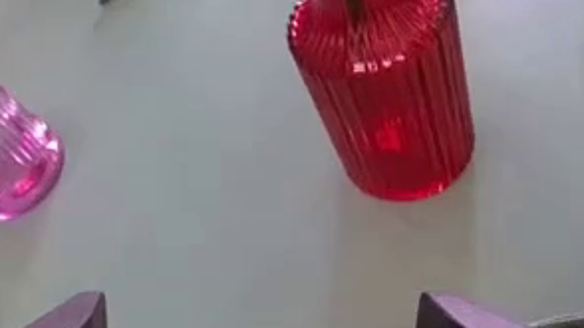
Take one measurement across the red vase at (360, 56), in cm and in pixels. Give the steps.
Physical span ≈ 5.5 cm
Edge pixels: (307, 81), (455, 14)
Span in the image = sqrt((455 - 307)^2 + (81 - 14)^2) = 162 px
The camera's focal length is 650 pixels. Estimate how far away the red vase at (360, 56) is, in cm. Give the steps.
Depth = focal length * physical span / span in the image = 650 * 5.5 / 162 = 22.1 cm
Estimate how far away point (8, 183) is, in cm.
36.6
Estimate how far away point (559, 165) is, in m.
0.26
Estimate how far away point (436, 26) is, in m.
0.22
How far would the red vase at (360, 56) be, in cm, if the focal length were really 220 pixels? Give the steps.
Depth = focal length * physical span / span in the image = 220 * 5.5 / 162 = 7.5 cm
